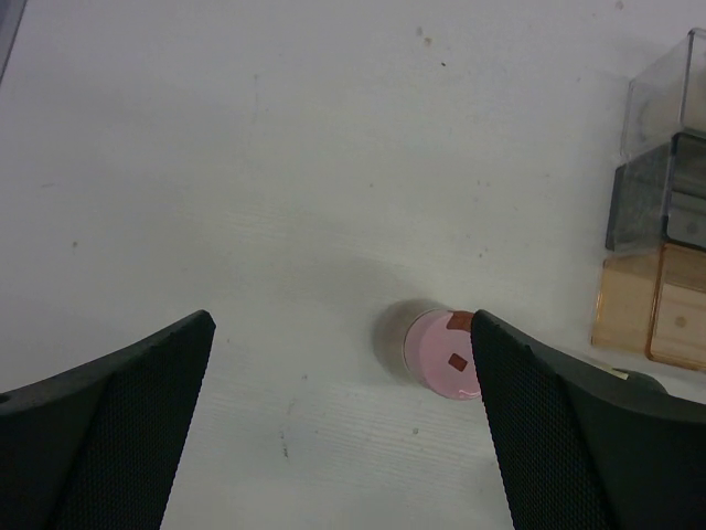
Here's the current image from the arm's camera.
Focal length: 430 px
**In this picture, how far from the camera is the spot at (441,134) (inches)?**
Maybe 13.7 in.

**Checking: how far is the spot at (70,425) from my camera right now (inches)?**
I'd estimate 3.1 in.

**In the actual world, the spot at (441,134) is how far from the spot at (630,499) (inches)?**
12.5 in

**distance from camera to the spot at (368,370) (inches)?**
Somewhere near 12.7 in.

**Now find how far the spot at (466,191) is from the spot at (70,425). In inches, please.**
Around 12.3 in, point to point.

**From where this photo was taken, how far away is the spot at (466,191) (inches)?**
I'd estimate 13.6 in.

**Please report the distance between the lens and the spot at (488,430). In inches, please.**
Maybe 12.9 in.

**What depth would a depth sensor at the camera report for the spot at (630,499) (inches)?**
Maybe 2.5 in.

